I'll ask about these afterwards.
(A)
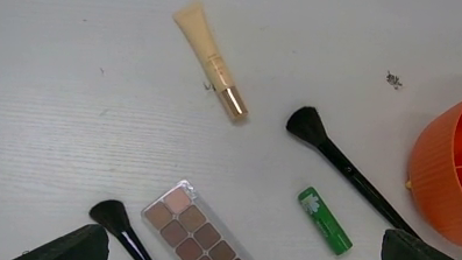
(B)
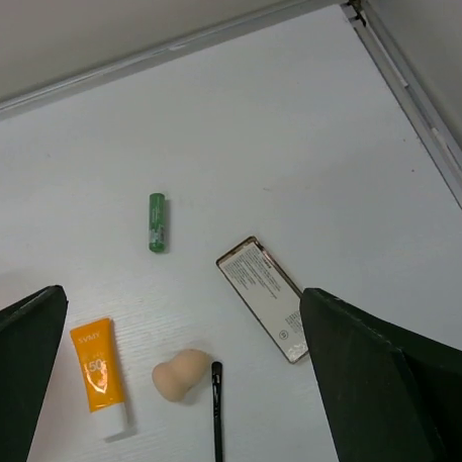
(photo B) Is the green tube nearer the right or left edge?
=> left
